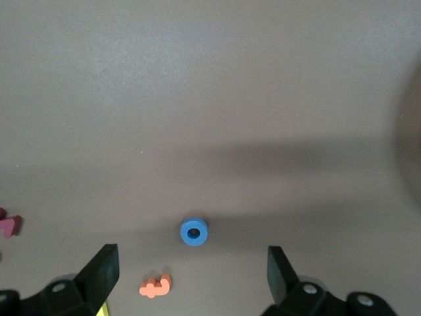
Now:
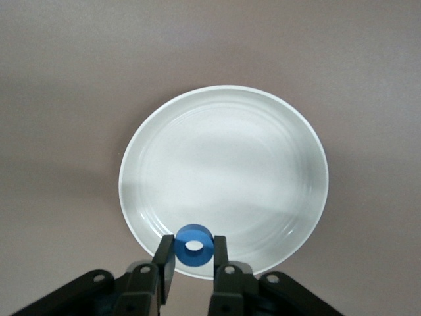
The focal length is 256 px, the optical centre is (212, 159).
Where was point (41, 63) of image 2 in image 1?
[304, 40]
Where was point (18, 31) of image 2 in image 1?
[279, 13]
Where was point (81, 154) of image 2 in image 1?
[357, 131]
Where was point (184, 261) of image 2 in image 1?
moved
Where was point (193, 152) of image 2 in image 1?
out of view
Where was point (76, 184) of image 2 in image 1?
[354, 169]
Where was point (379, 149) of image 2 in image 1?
out of view
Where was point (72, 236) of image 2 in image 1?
[354, 233]
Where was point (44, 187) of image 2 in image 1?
[318, 183]
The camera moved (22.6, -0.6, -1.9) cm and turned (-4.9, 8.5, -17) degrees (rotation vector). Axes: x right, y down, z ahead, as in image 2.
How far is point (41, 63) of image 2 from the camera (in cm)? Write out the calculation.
Match in image 1: (304, 40)
Lens distortion: small
Corrected for the turn = (304, 40) rotated by (4.9, -8.5, 17) degrees = (299, 46)
Shift in x = 299 - 41 = 258 px
Pixels from centre = 299 - 212 = 87 px
Depth = (focal length * move right - pixels from centre * move ahead) / shift = (256 * 22.6 - 87 * (-1.9)) / 258 = (5785.6 - (-165.3)) / 258 = 5950.9 / 258 = 23.1 cm
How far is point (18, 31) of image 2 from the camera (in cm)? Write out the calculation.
Match in image 1: (279, 13)
Lens distortion: small
Corrected for the turn = (279, 13) rotated by (4.9, -8.5, 17) degrees = (285, 11)
Shift in x = 285 - 18 = 267 px
Pixels from centre = 285 - 212 = 73 px
Depth = (focal length * move right - pixels from centre * move ahead) / shift = (256 * 22.6 - 73 * (-1.9)) / 267 = (5785.6 - (-138.7)) / 267 = 5924.3 / 267 = 22.2 cm
